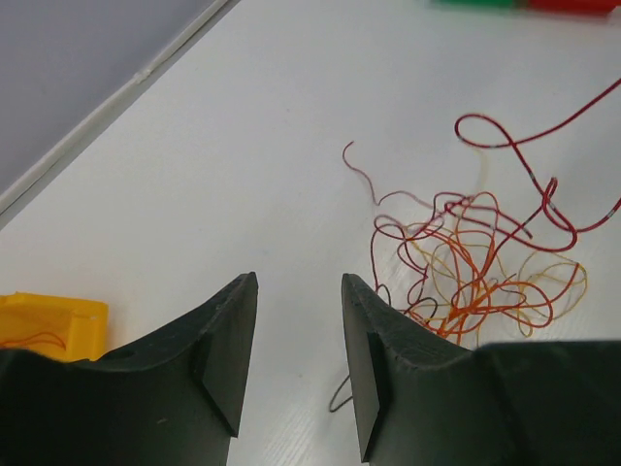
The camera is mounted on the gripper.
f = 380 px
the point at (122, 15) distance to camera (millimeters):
478
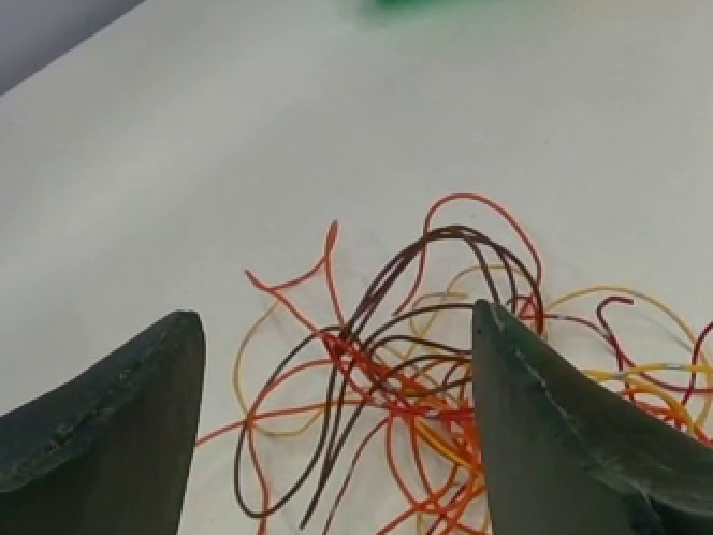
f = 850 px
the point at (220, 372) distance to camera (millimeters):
375
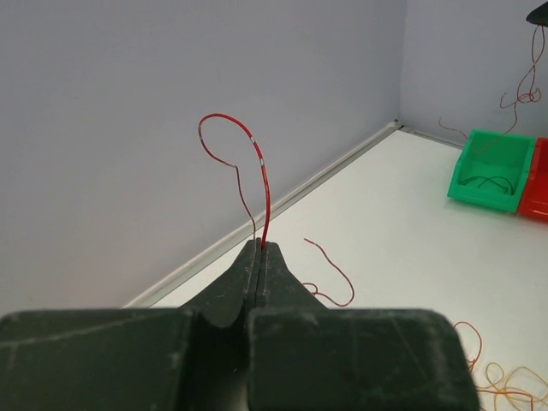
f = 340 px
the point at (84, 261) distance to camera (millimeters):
561
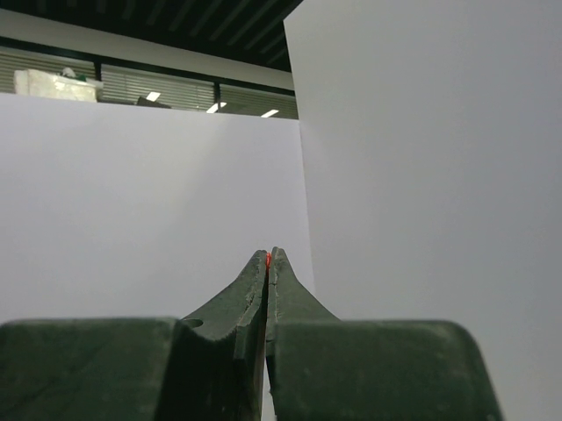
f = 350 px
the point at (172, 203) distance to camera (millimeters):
738
